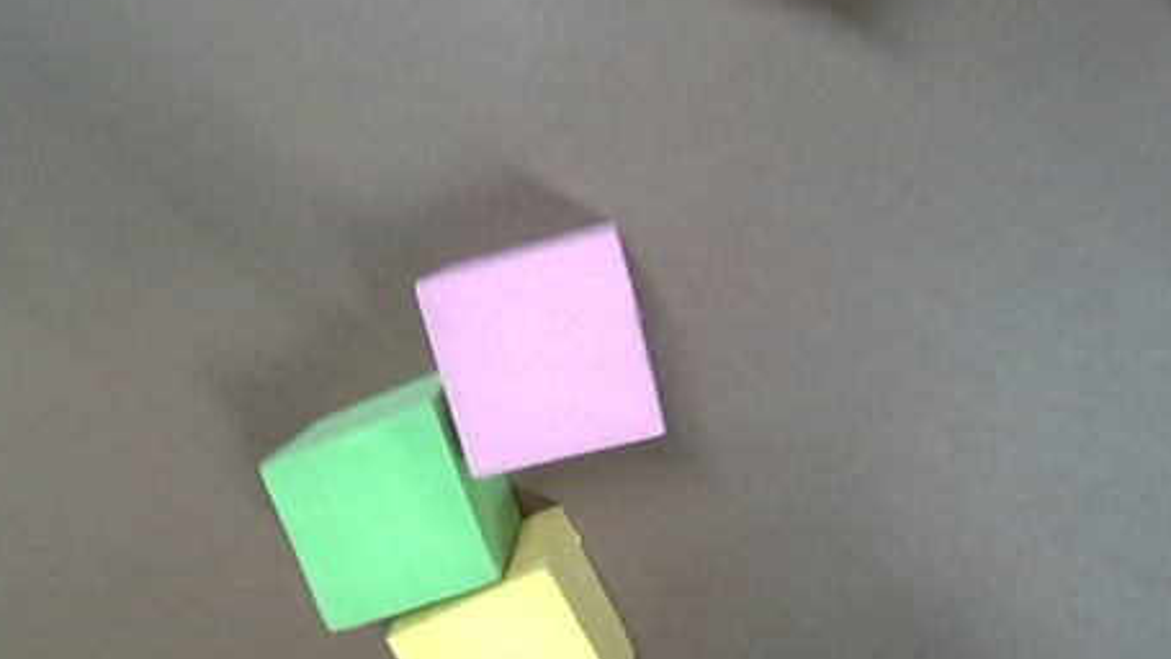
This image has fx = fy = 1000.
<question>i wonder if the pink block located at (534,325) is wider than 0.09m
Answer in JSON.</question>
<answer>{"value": false}</answer>
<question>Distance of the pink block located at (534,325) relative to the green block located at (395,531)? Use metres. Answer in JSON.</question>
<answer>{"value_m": 0.078}</answer>
